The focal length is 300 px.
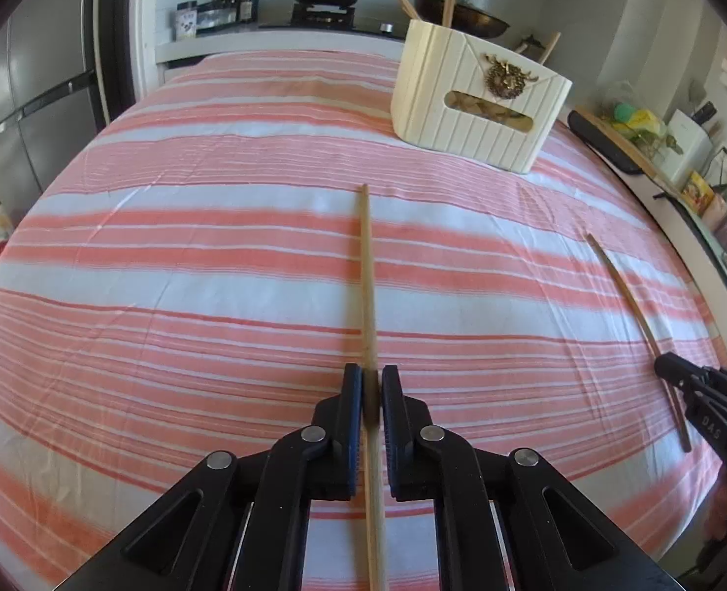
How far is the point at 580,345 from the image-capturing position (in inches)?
6.17

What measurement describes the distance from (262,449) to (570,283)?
224mm

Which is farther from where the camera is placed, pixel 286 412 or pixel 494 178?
pixel 494 178

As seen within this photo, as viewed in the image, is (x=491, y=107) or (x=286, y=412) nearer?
(x=286, y=412)

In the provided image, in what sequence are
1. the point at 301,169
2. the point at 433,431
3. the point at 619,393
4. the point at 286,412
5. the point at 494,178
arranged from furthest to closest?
the point at 494,178
the point at 301,169
the point at 619,393
the point at 286,412
the point at 433,431

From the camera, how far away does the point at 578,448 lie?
11.5 cm

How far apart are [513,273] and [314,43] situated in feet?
2.184

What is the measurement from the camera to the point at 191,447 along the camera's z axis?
0.094m

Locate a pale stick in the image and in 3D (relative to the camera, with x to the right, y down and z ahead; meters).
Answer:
(368, 286), at (0.003, -0.005, 0.155)

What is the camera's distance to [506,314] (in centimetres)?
16.0

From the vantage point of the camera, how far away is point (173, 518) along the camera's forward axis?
0.147 ft

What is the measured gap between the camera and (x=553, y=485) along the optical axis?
5.1 cm

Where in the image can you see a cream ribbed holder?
(474,94)

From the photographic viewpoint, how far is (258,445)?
0.333 feet

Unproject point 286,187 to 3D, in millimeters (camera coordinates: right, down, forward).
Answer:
(-53, -74, 195)

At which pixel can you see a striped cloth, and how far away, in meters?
(197, 266), 0.145 meters

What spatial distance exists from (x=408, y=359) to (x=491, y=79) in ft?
0.805

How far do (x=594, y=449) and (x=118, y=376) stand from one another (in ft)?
0.799

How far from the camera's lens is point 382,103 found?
330 millimetres

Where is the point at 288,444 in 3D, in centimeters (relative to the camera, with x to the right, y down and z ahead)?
(-2.0, 3.9, 7.2)
